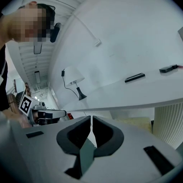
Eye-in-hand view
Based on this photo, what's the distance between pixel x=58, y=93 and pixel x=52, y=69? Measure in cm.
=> approx. 101.6 centimetres
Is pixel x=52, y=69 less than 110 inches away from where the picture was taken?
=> yep
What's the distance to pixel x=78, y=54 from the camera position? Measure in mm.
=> approx. 845 millimetres
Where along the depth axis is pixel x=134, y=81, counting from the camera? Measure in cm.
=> approx. 30.7 centimetres
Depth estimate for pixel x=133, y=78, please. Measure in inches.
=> approx. 12.9 inches
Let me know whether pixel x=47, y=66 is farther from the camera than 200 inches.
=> nope
